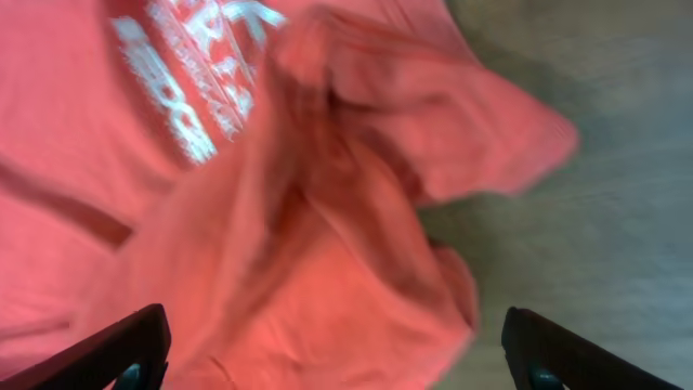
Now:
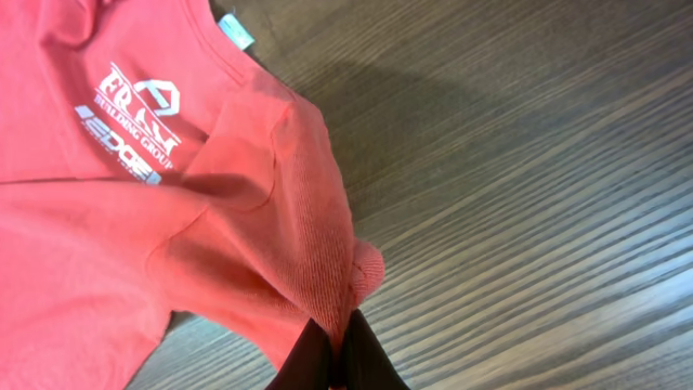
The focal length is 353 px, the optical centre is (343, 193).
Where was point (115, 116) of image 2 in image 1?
[181, 50]
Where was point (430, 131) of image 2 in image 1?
out of view
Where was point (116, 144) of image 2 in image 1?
[178, 98]
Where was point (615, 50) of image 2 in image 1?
out of view
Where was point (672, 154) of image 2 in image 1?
out of view
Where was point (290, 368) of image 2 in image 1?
on the gripper
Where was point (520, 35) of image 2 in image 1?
out of view
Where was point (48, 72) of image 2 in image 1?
out of view
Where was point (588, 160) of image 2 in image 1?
out of view
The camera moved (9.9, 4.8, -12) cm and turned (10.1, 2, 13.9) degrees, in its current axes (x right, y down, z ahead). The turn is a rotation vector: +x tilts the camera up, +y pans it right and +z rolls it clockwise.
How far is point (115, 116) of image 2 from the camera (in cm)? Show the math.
Match in image 1: (181, 50)
Lens distortion: small
Without the rotation = (181, 50) rotated by (-10.1, -2, -13.9) degrees = (152, 158)
Parallax in y = 158 − 116 = 42 px
Pixels from centre = 158 − 193 = -35 px
Depth = (focal length × move down − pixels from centre × move ahead) ÷ parallax = (353 × 4.8 − (-35) × (-12)) ÷ 42 = (1694.4 − 420) ÷ 42 = 1274.4 ÷ 42 = 30.3 cm
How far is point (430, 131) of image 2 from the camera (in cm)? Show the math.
Match in image 1: out of view, so can't triangulate
Estimated depth ≈ 25.3 cm
